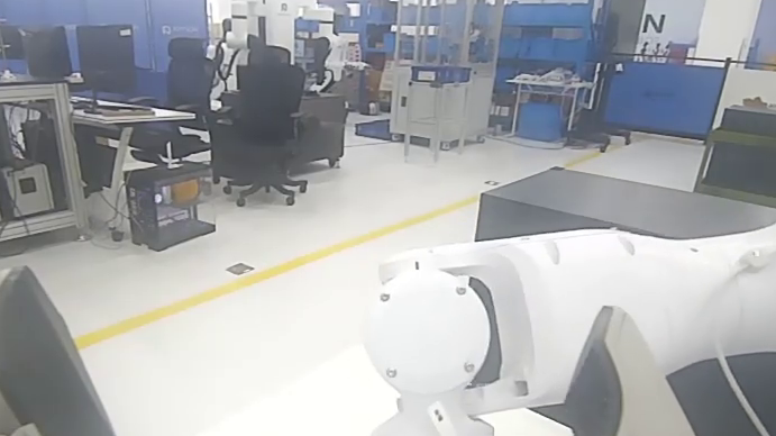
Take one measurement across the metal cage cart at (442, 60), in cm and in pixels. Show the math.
True span ≈ 109.1 cm
Edges: (394, 55), (494, 66)
Apparent span = √((494 − 394)² + (66 − 55)²) = 101 px
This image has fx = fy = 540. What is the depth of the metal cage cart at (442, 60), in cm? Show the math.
Depth = focal length × true span / apparent span = 540 × 109.1 / 101 = 583.3 cm
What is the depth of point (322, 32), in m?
5.104
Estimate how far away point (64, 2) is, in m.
4.085
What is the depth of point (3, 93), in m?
2.879
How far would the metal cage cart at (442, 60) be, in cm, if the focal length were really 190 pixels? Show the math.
Depth = focal length × true span / apparent span = 190 × 109.1 / 101 = 205.2 cm
